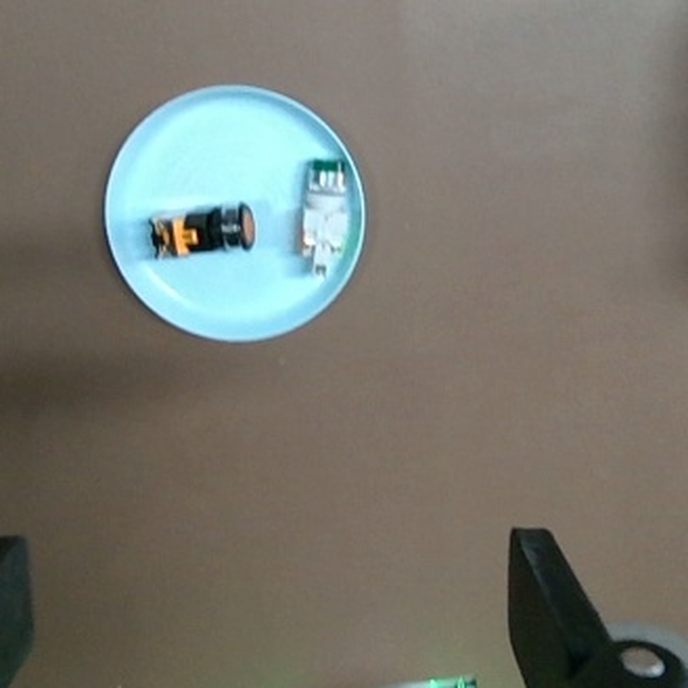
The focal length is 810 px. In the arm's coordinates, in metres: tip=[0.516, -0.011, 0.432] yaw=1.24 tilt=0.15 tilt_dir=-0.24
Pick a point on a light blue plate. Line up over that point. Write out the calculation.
Light blue plate: pixel (220, 145)
Spot straight below the gripper: (303, 186)
Offset right in the image ≈ -0.058 m
Offset up in the image ≈ 0.031 m
Image right, in the arm's axes = (cos(yaw), sin(yaw)) = (cos(1.24), sin(1.24)) = (0.325, 0.946)
Image up, in the arm's axes = (-sin(yaw), cos(yaw)) = (-0.946, 0.325)
Move = offset right · image right + offset up · image up = -0.058 · (0.325, 0.946) + 0.031 · (-0.946, 0.325) = (-0.048, -0.045) m
Target = tip + move = (0.516, -0.011) + (-0.048, -0.045) = (0.468, -0.056) m
Distance to move = √((-0.048)² + (-0.045)²) = 0.066 m
Lined up to begin with (within 0.02 m)? 0.066 ≥ 0.02, so no
